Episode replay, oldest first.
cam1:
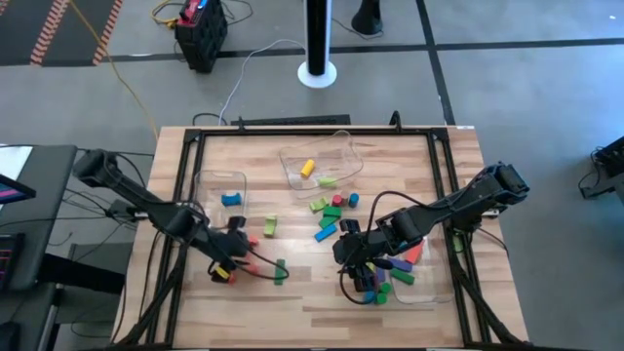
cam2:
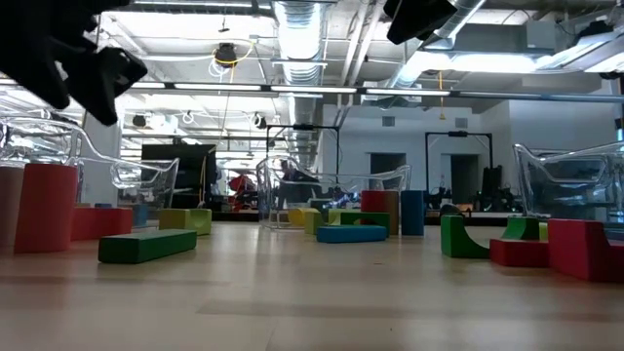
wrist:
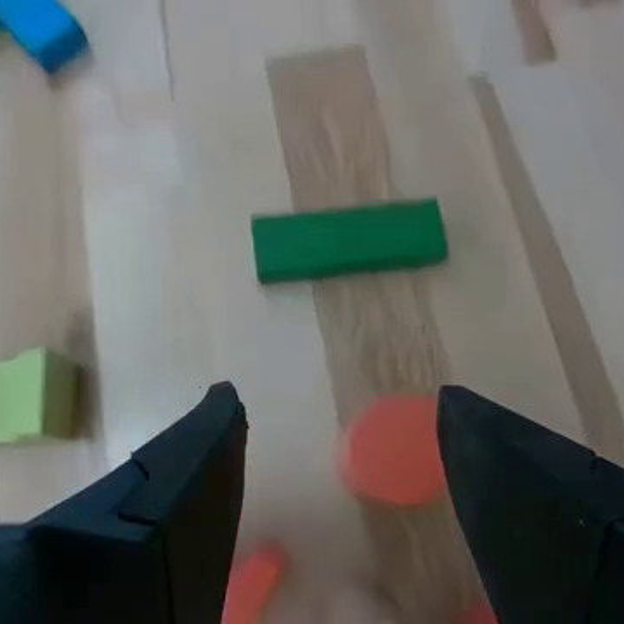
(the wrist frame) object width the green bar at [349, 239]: 2.7 cm
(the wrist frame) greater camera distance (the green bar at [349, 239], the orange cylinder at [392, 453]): the green bar
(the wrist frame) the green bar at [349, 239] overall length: 7.4 cm
